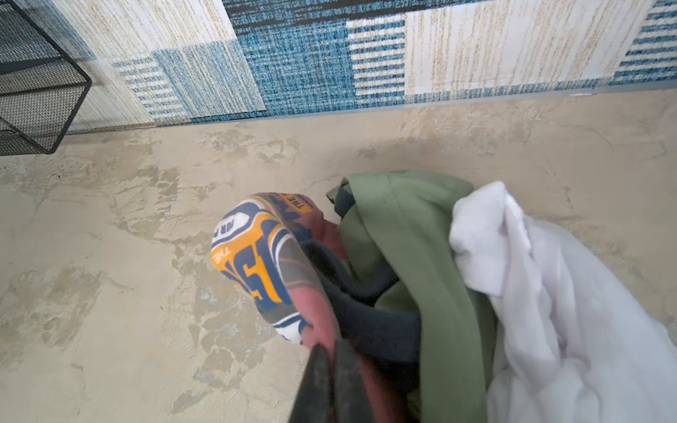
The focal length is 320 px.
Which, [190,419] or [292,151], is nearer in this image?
[190,419]

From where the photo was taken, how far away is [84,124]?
52.5 centimetres

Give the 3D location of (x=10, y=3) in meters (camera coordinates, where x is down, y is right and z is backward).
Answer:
(-0.218, -0.367, -0.329)

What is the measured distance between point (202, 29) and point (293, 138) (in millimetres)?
171

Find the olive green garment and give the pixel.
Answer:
(411, 239)

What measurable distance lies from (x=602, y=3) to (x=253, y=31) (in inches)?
15.39

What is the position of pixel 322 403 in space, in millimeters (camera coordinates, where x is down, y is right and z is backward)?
(40, -4, -74)

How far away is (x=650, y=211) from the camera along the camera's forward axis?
0.31 meters

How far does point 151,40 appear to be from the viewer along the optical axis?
0.40 metres

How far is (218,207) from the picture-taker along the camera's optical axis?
396mm

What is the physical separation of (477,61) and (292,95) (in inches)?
9.95

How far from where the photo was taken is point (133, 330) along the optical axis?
0.34m

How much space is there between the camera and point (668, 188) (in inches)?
12.48

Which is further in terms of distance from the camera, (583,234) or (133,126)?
(133,126)

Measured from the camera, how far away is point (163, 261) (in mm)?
372

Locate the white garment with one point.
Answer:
(568, 322)

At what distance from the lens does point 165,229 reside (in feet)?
1.29

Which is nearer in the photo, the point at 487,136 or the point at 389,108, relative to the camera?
the point at 487,136

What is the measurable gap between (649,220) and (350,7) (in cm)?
36.2
